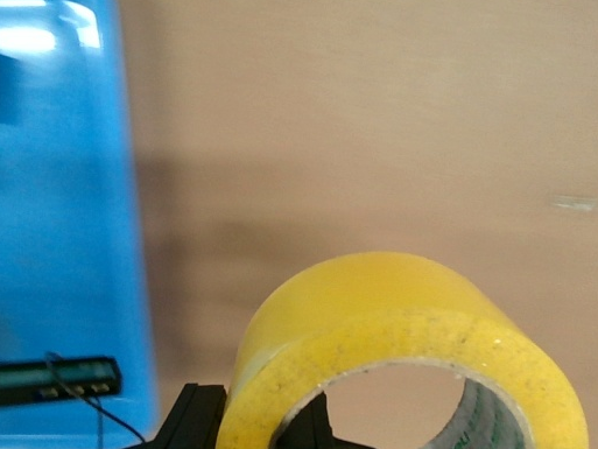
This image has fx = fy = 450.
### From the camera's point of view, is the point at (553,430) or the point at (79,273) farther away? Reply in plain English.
When the point at (79,273) and the point at (553,430) are compared by camera distance, the farther is the point at (79,273).

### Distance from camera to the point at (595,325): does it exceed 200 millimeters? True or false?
True.

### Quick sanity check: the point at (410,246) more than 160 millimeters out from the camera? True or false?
True.

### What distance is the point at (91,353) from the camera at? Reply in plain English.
The point at (91,353) appears at a camera distance of 333 millimeters.

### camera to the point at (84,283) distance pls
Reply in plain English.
The point at (84,283) lies at roughly 318 millimeters from the camera.

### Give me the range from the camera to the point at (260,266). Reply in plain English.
Looking through the camera, the point at (260,266) is about 320 millimeters away.

